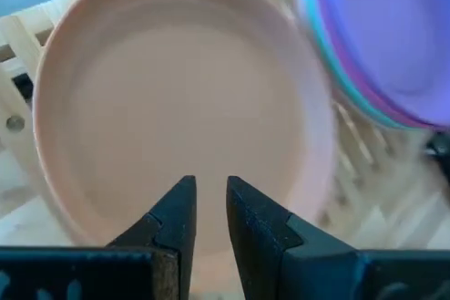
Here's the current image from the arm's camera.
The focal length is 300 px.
the on-screen vertical direction for getting the purple plate at pixel [403, 14] to the pale peach plate at pixel [180, 91] is down
In order to be centred horizontally, the purple plate at pixel [403, 14] would have to be shifted to the left.
Which way the purple plate at pixel [403, 14] moves to reach the pale peach plate at pixel [180, 91], left or right in the image: left.
